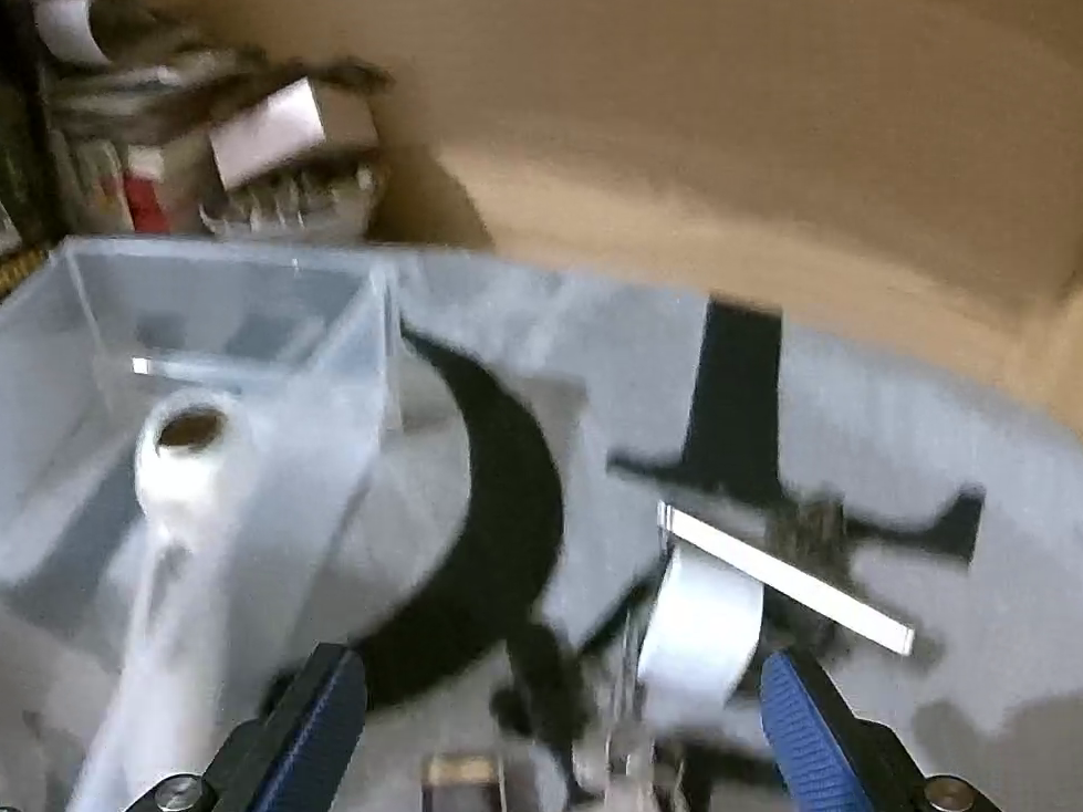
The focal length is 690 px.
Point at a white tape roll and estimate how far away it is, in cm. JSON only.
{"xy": [703, 631], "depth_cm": 19.3}
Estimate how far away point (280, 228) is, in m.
0.318
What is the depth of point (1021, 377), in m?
0.362
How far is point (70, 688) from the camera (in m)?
0.179
